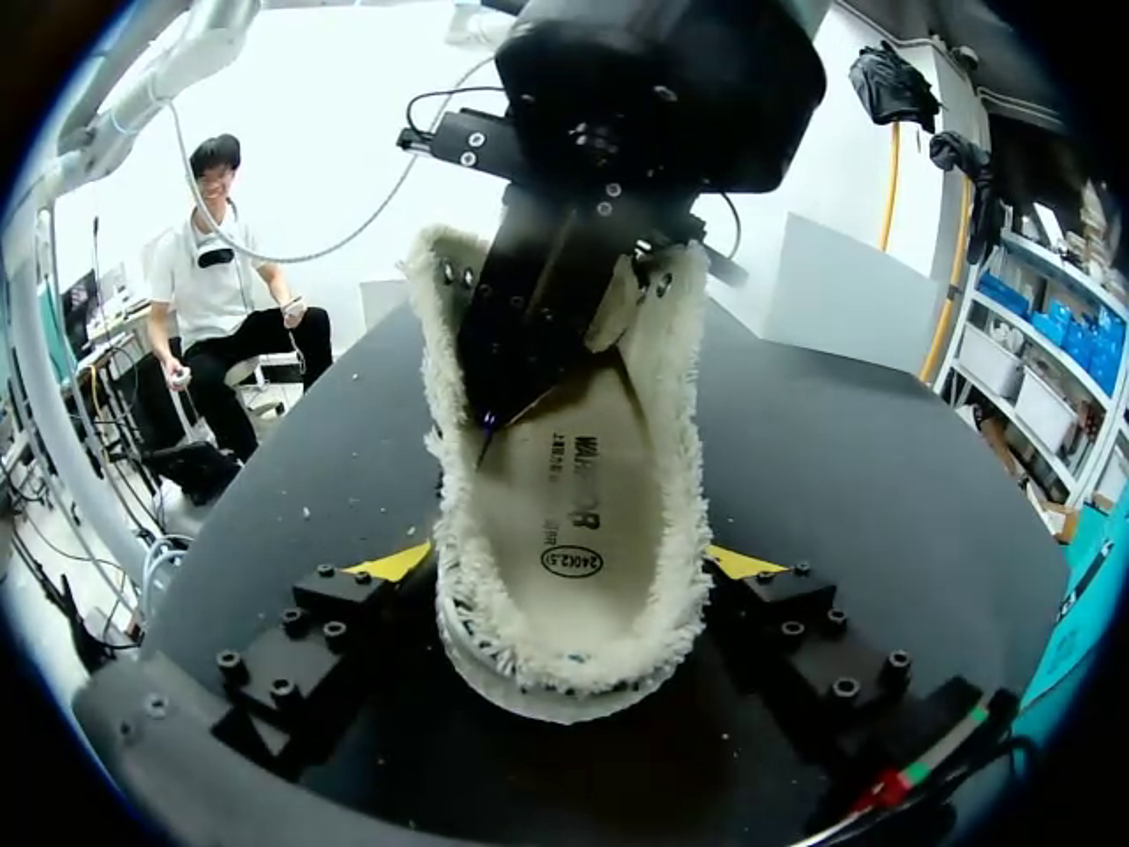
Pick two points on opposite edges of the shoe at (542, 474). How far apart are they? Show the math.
Real size ~ 6.9 cm
Opposite edges: (443, 475), (700, 474)
Apparent size = sqrt((700 - 443)**2 + (475 - 474)**2) = 257 px
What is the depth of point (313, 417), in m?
0.185
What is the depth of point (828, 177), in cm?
114.6
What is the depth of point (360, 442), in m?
0.172
